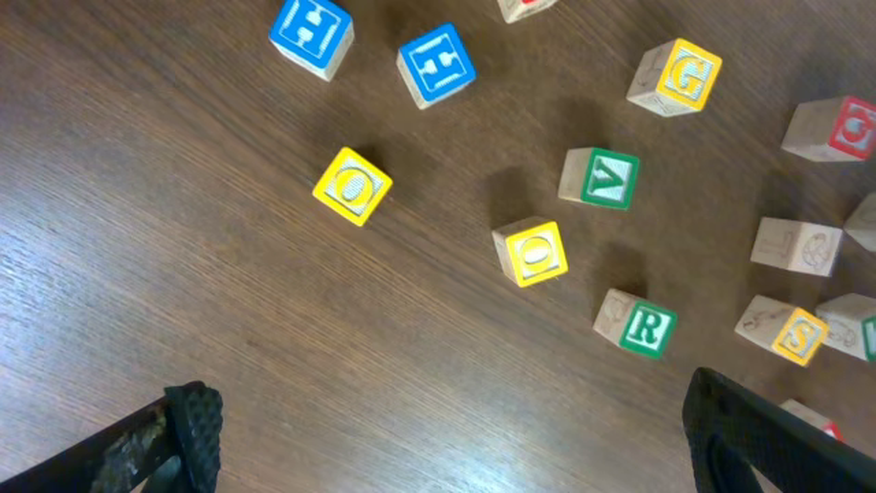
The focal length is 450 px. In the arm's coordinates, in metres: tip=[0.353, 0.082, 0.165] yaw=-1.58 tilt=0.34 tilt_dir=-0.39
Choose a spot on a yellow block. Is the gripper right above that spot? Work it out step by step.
Yellow block: pixel (353, 185)
Spot straight below the gripper: (398, 262)
Offset right in the image: about -0.024 m
Offset up in the image: about 0.045 m
Image right, in the arm's axes = (cos(yaw), sin(yaw)) = (cos(-1.58), sin(-1.58)) = (-0.009, -1.000)
Image up, in the arm's axes = (-sin(yaw), cos(yaw)) = (1.000, -0.009)
Move = offset right * image right + offset up * image up = -0.024 * (-0.009, -1.000) + 0.045 * (1.000, -0.009) = (0.045, 0.024) m
Target = tip + move = (0.353, 0.082) + (0.045, 0.024) = (0.398, 0.106) m
Distance to move = sqrt(0.045^2 + 0.024^2) = 0.051 m
Lined up (within 0.02 m)? 0.051 >= 0.02, so no
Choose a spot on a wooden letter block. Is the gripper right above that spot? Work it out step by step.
Wooden letter block: pixel (828, 136)
Spot straight below the gripper: (398, 262)
Offset right in the image: about 0.252 m
Offset up in the image: about 0.078 m
Image right, in the arm's axes = (cos(yaw), sin(yaw)) = (cos(-1.58), sin(-1.58)) = (-0.009, -1.000)
Image up, in the arm's axes = (-sin(yaw), cos(yaw)) = (1.000, -0.009)
Move = offset right * image right + offset up * image up = 0.252 * (-0.009, -1.000) + 0.078 * (1.000, -0.009) = (0.076, -0.253) m
Target = tip + move = (0.353, 0.082) + (0.076, -0.253) = (0.429, -0.171) m
Distance to move = sqrt(0.076^2 + (-0.253)^2) = 0.264 m
Lined up (within 0.02 m)? 0.264 >= 0.02, so no
